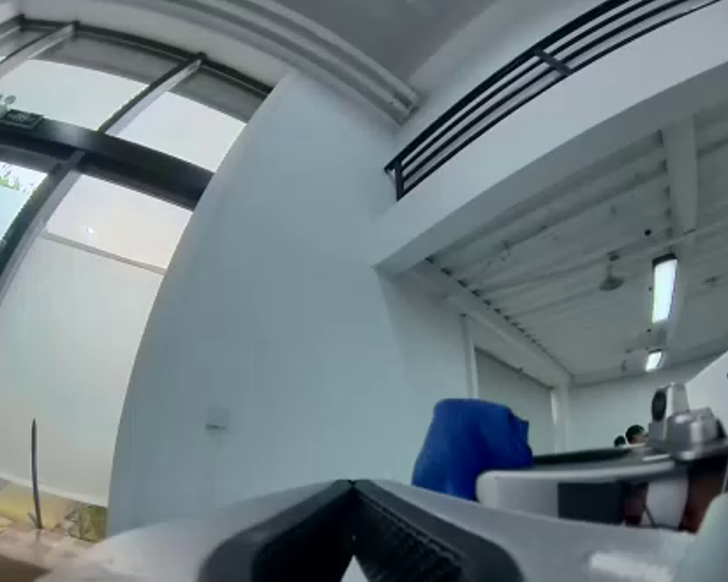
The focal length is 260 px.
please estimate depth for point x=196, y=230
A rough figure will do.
Looks like 1.2 m.
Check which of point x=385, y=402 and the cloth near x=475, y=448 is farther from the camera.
Looks like point x=385, y=402.
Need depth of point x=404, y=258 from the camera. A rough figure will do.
That's 1.8 m.
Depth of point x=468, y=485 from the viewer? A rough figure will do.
0.1 m from the camera.
